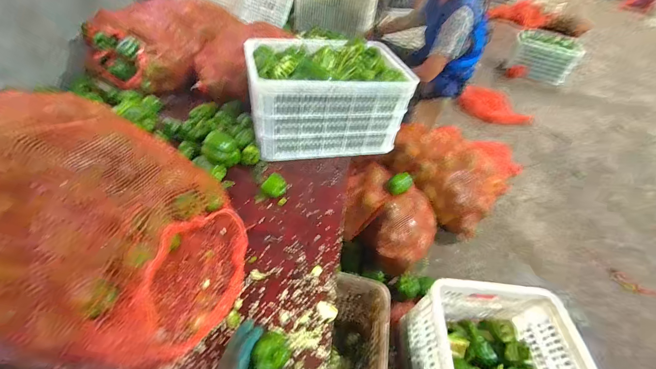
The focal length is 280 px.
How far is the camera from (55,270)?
494 mm

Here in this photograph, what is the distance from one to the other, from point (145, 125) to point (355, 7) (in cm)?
137.5

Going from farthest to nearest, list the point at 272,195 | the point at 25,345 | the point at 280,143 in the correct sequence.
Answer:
the point at 280,143, the point at 272,195, the point at 25,345

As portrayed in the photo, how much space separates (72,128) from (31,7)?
33.23 inches

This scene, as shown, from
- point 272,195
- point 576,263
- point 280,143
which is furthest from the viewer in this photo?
point 576,263

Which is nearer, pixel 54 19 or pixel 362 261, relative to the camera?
pixel 362 261

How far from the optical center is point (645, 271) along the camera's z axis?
1.13 meters

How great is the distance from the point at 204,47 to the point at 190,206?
0.83 m

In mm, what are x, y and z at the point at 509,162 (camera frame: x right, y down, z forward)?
(1021, -126, 1555)

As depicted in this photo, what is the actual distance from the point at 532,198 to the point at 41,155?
1.74m

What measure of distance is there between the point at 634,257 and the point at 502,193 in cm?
56.5

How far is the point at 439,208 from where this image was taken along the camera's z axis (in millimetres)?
1100

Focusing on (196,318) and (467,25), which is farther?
(467,25)

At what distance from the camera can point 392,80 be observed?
0.87 meters

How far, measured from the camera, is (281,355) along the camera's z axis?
463 mm

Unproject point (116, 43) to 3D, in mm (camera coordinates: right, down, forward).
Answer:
(-741, -495, 968)

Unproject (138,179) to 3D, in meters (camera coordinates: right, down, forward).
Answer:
(-0.437, -0.012, 0.638)

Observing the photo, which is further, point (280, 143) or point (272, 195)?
point (280, 143)

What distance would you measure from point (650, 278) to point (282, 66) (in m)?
1.55

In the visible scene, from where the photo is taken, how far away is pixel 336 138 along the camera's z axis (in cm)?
94.6

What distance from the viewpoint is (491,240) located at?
120.6 centimetres

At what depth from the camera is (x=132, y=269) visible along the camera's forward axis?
1.773 ft

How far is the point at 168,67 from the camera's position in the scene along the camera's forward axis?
3.392 feet
